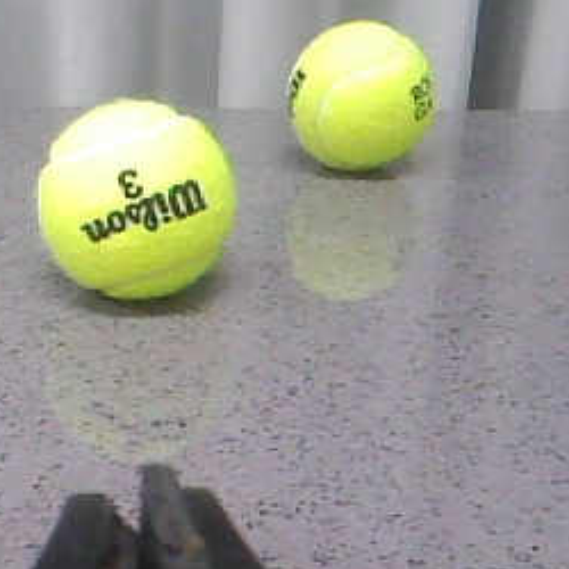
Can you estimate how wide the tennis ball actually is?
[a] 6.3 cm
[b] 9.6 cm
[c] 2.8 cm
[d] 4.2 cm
[a] 6.3 cm

